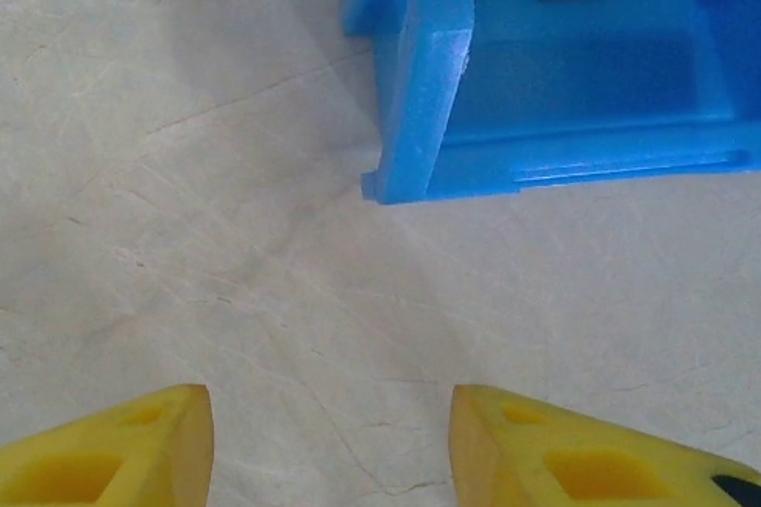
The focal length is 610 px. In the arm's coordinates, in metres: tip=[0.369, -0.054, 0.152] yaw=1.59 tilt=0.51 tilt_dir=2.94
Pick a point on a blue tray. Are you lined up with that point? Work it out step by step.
Blue tray: pixel (692, 70)
Going straight down, the gripper lands at: (286, 298)
Error right in the image ≈ 0.157 m
Error up in the image ≈ 0.085 m
Image right, in the arm's axes = (cos(yaw), sin(yaw)) = (cos(1.59), sin(1.59)) = (-0.019, 1.000)
Image up, in the arm's axes = (-sin(yaw), cos(yaw)) = (-1.000, -0.019)
Move = error right × image right + error up × image up = 0.157 × (-0.019, 1.000) + 0.085 × (-1.000, -0.019) = (-0.088, 0.155) m
Target = tip + move = (0.369, -0.054) + (-0.088, 0.155) = (0.281, 0.101) m
Length of the move = √((-0.088)² + 0.155²) = 0.178 m
Lined up (within 0.02 m)? 0.178 ≥ 0.02, so no
